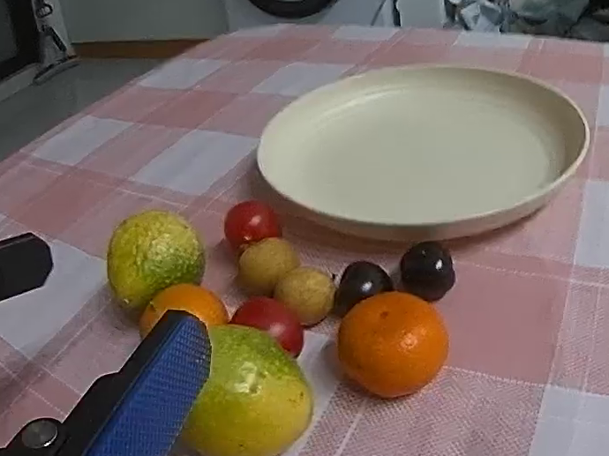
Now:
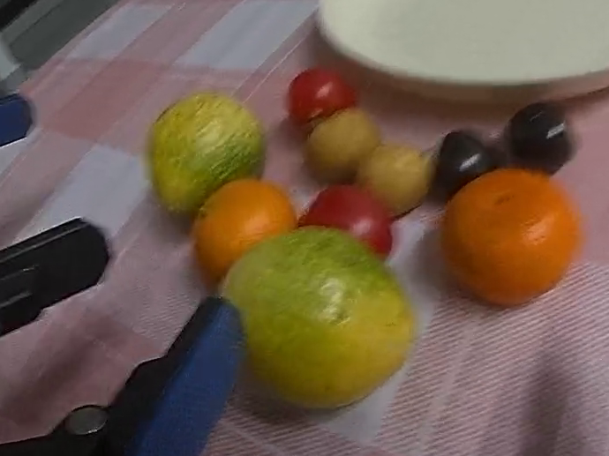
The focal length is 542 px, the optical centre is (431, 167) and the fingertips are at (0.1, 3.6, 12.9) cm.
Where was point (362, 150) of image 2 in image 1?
[282, 271]
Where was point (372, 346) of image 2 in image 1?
[277, 416]
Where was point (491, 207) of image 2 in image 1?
[376, 319]
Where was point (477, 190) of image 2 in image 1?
[367, 307]
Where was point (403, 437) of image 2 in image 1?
out of view
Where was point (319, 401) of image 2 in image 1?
out of view
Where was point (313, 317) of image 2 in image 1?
[233, 388]
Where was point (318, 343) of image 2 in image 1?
[235, 408]
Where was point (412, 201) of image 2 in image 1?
[319, 315]
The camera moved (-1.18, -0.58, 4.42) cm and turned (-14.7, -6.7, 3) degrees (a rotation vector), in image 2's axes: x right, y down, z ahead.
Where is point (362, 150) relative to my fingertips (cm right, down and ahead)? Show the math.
Match in image 1: (282, 271)
Lens distortion: too large to triangulate
Estimated depth ≈ 19.0 cm
Right of the camera = (x − centre x) × depth ÷ focal length = (362 − 431) × 19.0 ÷ 542 = -2.4 cm
Down from the camera = (y − centre y) × depth ÷ focal length = (150 − 167) × 19.0 ÷ 542 = -0.6 cm
Offset = (right, down, depth) − fingertips = (-2.4, -0.6, 19.0) − (0.1, 3.6, 12.9) = (-2.5, -4.2, 6.1) cm
Would closing now pinch that exact spot? no
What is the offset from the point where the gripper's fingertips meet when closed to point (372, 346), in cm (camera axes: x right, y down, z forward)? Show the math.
Match in image 1: (277, 416)
Lens distortion: too large to triangulate
Estimated depth ≈ 12.3 cm
Right of the camera ≈ -1.4 cm
Down from the camera ≈ 4.2 cm
Offset = (right, down, depth) − fingertips = (-1.4, 4.2, 12.3) − (0.1, 3.6, 12.9) = (-1.5, 0.6, -0.6) cm
Would closing now pinch that exact spot? yes
